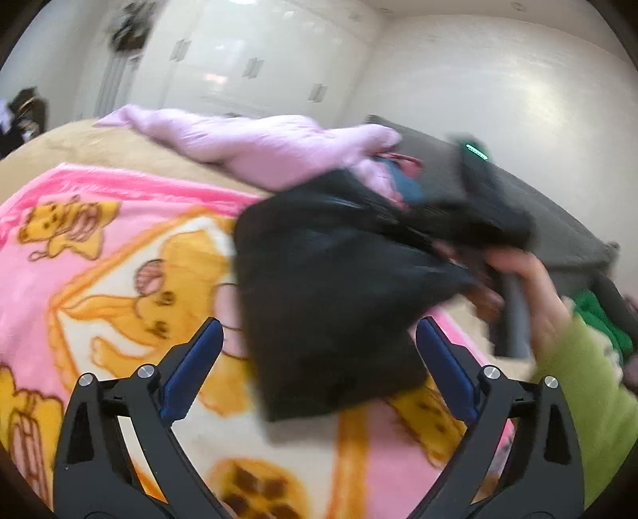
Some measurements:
- Guess how far pixel [123, 244] is from the lens.
A: 12.2 inches
B: 18.0 inches
- A: 12.2 inches
- Is pixel [260, 169] located more distant from the camera compared to pixel [327, 64]?
A: Yes
B: No
- B: No
- How much distance separates the camera from pixel [182, 303]?
A: 40.2 inches
B: 6.1 inches
C: 21.4 inches
D: 11.4 inches
- D: 11.4 inches
- Looking at this photo, is pixel [190, 361] farther from the camera than pixel [328, 94]?
A: No
B: Yes
- A: No
- Tell me if pixel [432, 143] is nearer to the camera than 100 inches.
A: No
B: Yes
- B: Yes
